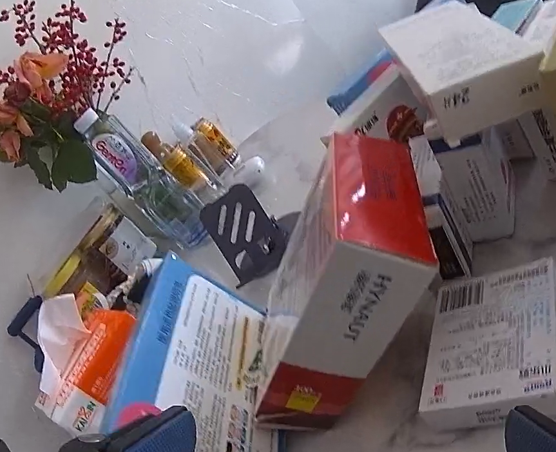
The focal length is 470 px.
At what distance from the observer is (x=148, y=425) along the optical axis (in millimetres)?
106

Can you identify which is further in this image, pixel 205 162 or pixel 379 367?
pixel 205 162

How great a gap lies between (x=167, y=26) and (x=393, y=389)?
2.184ft

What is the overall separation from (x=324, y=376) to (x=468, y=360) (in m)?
0.07

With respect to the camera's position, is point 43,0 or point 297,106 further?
point 297,106

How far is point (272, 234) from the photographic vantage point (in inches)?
16.82

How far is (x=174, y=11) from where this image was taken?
72.2 centimetres

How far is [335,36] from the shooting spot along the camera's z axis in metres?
0.91

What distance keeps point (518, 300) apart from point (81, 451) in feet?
0.72

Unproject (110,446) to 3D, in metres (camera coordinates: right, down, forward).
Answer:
(-0.037, 0.045, 0.091)

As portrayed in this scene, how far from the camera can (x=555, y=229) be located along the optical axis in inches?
10.95

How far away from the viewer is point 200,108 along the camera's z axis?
0.77 m

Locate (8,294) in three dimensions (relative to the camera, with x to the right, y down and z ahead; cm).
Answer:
(-38.7, 8.1, 60.7)

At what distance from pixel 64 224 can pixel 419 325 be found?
543mm

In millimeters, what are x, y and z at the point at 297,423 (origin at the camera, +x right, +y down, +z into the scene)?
(10, 112, 259)

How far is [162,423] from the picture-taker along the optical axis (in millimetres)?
110

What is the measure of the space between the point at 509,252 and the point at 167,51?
62.3cm

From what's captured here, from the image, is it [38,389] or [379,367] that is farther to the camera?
[38,389]

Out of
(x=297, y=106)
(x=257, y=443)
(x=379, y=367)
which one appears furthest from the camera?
(x=297, y=106)

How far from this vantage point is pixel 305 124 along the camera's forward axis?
72.3cm

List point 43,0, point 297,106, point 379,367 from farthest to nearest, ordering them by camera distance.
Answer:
point 297,106
point 43,0
point 379,367

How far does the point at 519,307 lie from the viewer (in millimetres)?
224

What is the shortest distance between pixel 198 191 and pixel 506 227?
1.323 ft
